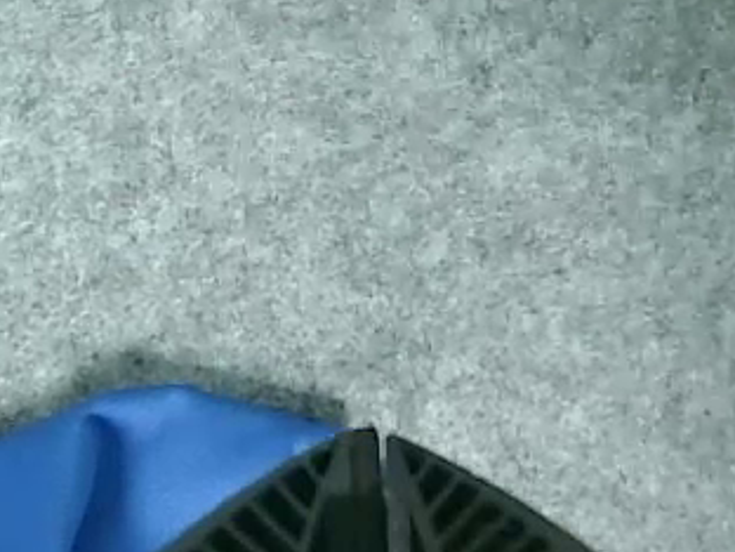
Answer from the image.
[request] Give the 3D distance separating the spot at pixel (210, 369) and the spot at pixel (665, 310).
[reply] ~10.5 centimeters
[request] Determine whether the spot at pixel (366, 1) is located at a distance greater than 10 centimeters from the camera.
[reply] Yes.
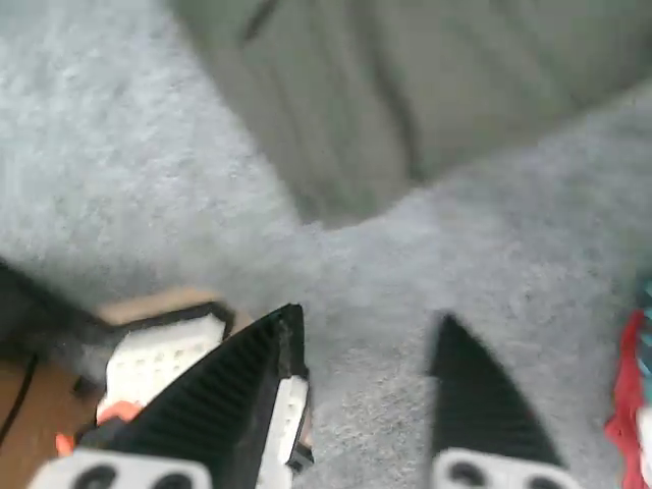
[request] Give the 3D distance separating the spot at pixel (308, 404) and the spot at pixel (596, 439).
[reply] ~16.4 centimeters
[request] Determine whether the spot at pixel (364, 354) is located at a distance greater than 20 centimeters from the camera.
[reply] Yes.
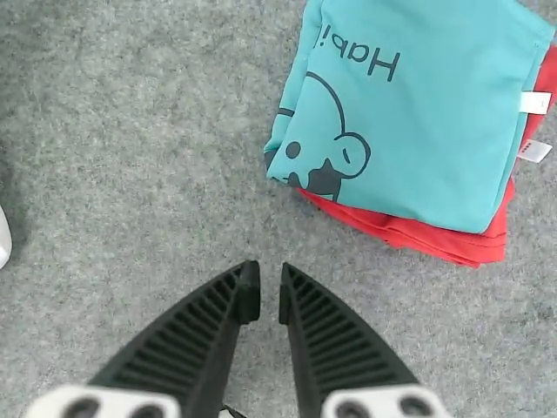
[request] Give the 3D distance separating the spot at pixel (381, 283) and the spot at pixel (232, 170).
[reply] ~13.7 centimeters
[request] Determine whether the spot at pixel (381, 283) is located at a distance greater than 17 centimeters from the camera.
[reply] Yes.
